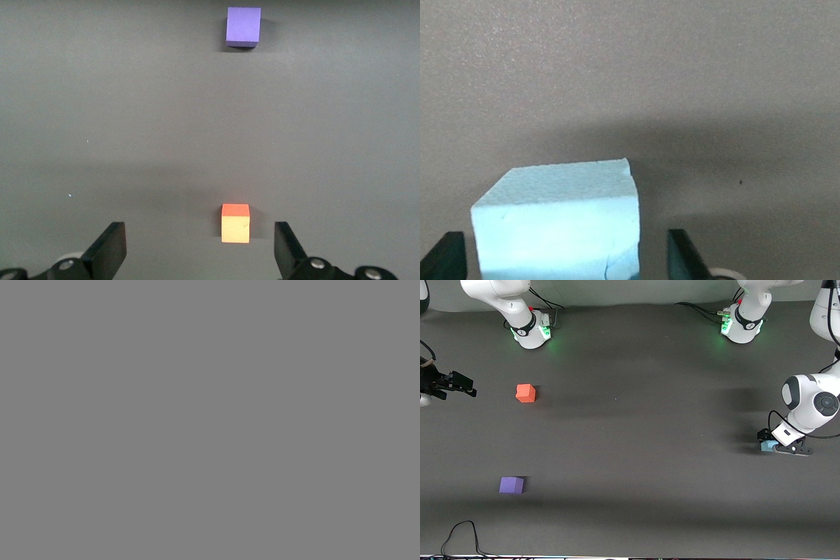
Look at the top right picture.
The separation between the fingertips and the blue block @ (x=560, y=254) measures 2.0 in.
